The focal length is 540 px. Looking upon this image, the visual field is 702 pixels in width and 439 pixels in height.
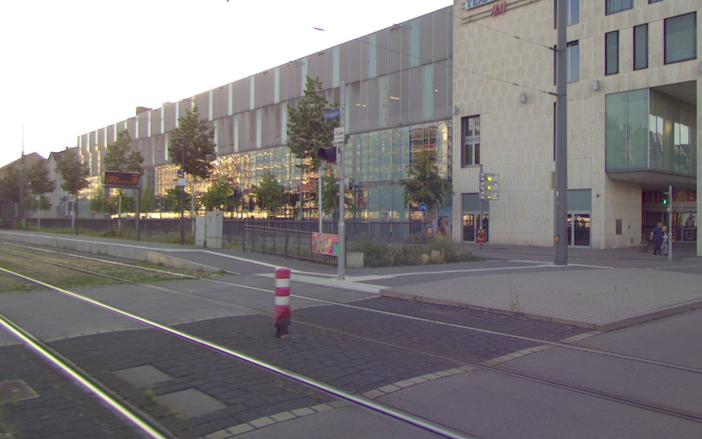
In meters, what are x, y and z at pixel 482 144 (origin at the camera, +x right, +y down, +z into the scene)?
(9.43, -5.11, 37.75)

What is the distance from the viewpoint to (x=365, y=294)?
9986 mm

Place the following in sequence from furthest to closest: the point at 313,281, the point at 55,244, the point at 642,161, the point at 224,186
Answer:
the point at 224,186, the point at 642,161, the point at 55,244, the point at 313,281

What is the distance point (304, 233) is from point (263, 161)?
143 feet

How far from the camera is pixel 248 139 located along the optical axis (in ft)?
204

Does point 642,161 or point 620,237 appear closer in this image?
point 642,161

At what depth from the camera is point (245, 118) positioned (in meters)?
62.8

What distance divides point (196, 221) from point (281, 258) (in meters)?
6.93

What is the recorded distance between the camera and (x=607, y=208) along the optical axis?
31052 millimetres

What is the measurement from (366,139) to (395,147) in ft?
12.5

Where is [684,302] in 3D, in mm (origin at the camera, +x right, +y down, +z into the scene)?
(5467, 1300, 8440)

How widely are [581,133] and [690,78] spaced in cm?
645

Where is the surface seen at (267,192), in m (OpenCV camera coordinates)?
(-7.95, -2.52, 52.52)

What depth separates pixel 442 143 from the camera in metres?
40.8

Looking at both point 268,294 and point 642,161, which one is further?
point 642,161

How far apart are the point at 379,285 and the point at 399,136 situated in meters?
34.5

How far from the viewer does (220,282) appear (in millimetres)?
11998

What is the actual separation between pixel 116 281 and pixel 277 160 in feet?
151

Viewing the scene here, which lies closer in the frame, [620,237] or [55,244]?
[55,244]

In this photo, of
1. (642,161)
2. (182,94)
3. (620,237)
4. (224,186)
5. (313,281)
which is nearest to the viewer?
(313,281)

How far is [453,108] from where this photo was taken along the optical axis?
1541 inches

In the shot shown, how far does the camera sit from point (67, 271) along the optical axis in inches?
579

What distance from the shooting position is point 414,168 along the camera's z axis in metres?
37.0
